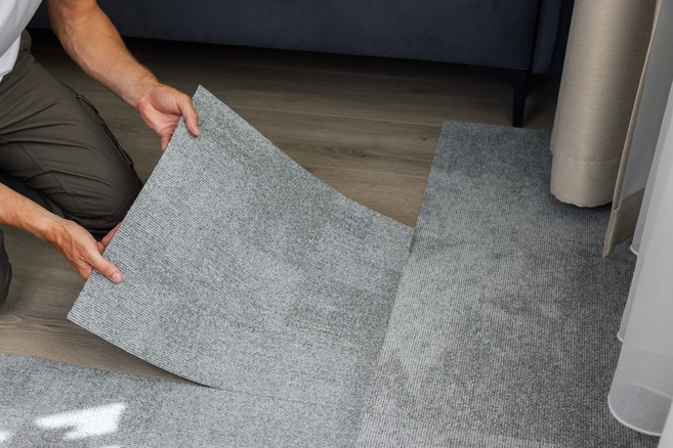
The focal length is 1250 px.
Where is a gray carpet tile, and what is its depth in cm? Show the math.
Location: (250, 272)
Edges: (127, 217), (382, 333)
Size in pixels = √((382 - 127)² + (333 - 217)²) = 280 px
Actual size ≈ 45.7 cm
Depth = focal length · actual size / size in pixels = 1250 · 45.7 / 280 = 204.0 cm
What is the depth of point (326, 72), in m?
2.939
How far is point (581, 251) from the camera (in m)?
2.211
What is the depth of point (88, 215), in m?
2.296
